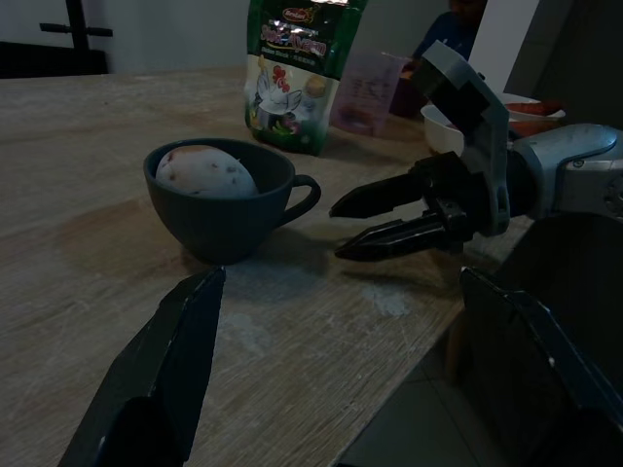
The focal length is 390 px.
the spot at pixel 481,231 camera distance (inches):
11
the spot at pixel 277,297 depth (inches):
10
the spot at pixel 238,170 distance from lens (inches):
10
